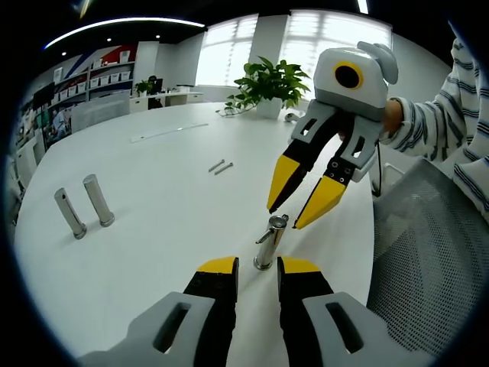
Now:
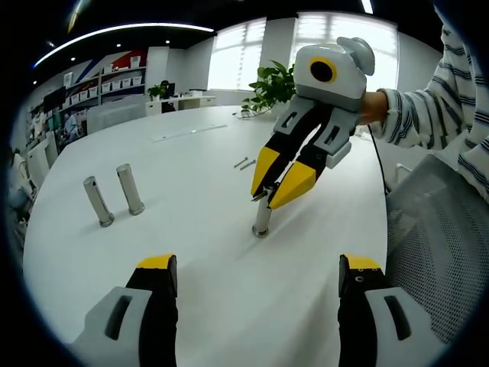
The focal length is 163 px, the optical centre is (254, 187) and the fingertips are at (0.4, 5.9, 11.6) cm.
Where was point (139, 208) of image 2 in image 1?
[109, 219]
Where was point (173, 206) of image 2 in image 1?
[143, 217]
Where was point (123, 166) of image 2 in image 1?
[89, 177]
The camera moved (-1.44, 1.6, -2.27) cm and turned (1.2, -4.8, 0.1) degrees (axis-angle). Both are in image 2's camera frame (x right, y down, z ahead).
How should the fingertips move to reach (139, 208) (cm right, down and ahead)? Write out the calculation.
In image 1: (109, 219)
Lens distortion: too large to triangulate
Estimated depth ≈ 17.4 cm
Right of the camera ≈ -15.3 cm
Down from the camera ≈ 2.8 cm
Offset = (right, down, depth) - fingertips = (-15.3, 2.8, 17.4) - (0.4, 5.9, 11.6) = (-15.7, -3.1, 5.8) cm
Would the fingertips close on that exact spot? no
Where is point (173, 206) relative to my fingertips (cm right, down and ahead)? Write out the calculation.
In image 1: (143, 217)
Lens distortion: too large to triangulate
Estimated depth ≈ 19.7 cm
Right of the camera ≈ -10.8 cm
Down from the camera ≈ 2.5 cm
Offset = (right, down, depth) - fingertips = (-10.8, 2.5, 19.7) - (0.4, 5.9, 11.6) = (-11.2, -3.4, 8.1) cm
Would the fingertips close on that exact spot? no
